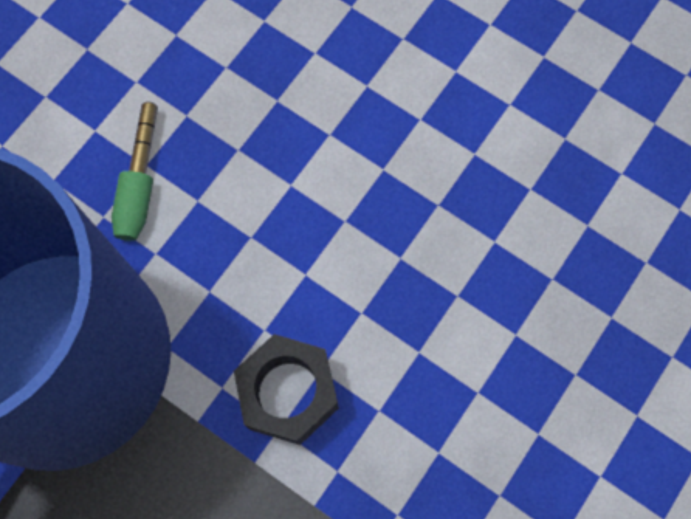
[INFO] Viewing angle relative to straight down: 16 deg
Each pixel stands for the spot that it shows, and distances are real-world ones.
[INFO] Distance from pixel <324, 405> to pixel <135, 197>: 10.3 centimetres
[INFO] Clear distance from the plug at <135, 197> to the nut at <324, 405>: 6.3 centimetres
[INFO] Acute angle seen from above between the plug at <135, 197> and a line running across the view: 84 deg
